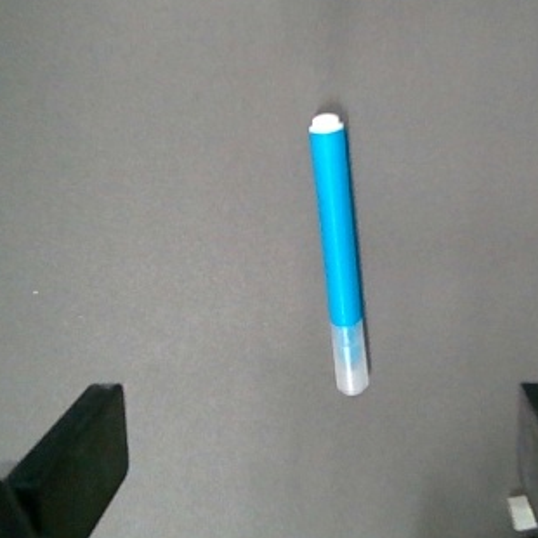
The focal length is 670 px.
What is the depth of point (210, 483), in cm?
33.5
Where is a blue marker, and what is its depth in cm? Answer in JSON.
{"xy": [327, 129], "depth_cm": 29.3}
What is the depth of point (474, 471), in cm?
34.1
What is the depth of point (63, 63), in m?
0.292
